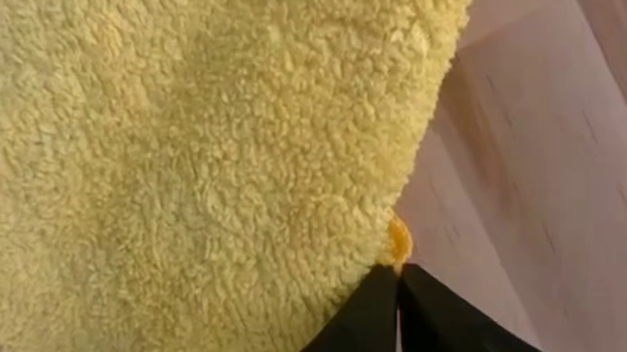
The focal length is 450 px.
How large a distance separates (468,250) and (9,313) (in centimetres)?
11.8

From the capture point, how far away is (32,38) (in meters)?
0.121

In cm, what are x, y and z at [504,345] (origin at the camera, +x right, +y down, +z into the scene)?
(2.8, 2.5, 6.2)

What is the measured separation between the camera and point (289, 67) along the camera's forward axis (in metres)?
0.105

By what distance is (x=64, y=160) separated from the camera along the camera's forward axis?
12.2 centimetres

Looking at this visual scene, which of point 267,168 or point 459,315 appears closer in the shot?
point 459,315

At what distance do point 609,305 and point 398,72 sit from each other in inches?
3.01

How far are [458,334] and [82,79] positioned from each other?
0.108 m

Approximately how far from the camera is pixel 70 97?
121mm

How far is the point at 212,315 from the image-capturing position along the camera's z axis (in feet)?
0.368

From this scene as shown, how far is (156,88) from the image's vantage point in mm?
118

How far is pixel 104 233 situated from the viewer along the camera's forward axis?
0.392ft

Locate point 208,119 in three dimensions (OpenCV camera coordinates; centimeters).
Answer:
(-2.5, -1.3, 11.3)

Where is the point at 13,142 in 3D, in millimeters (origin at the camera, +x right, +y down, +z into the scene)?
(-77, -8, 123)

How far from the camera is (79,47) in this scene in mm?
119

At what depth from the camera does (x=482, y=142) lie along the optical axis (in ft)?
0.343

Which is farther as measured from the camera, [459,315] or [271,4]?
[271,4]

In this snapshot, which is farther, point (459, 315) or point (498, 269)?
point (498, 269)

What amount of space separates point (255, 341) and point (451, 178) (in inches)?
2.47

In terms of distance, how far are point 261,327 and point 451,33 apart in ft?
0.268

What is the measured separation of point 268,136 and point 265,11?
0.029 m
